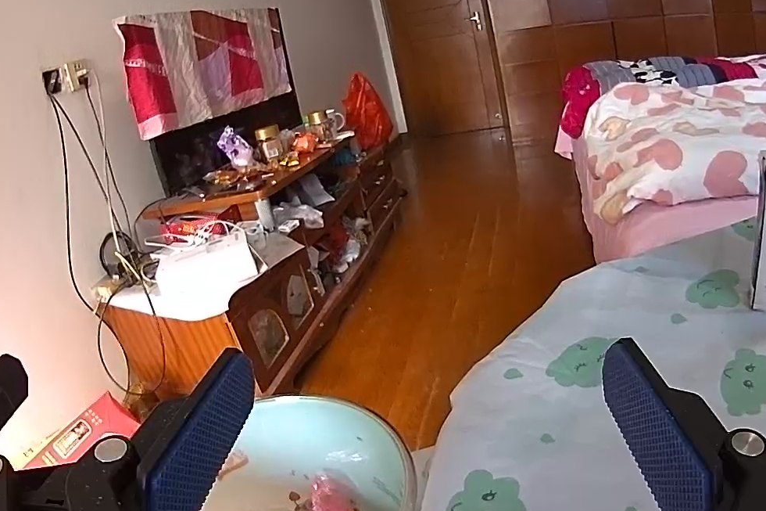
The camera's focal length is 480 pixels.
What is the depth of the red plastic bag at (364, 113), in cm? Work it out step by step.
True span: about 32.8 cm
Edge pixels: (349, 80), (380, 145)
Span in pixels = sqrt((380 - 349)^2 + (145 - 80)^2) = 72 px
Depth = focal length * true span / span in pixels = 480 * 32.8 / 72 = 218.7 cm
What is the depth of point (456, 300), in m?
1.62
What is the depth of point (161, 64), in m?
1.23
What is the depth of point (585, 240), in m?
1.87
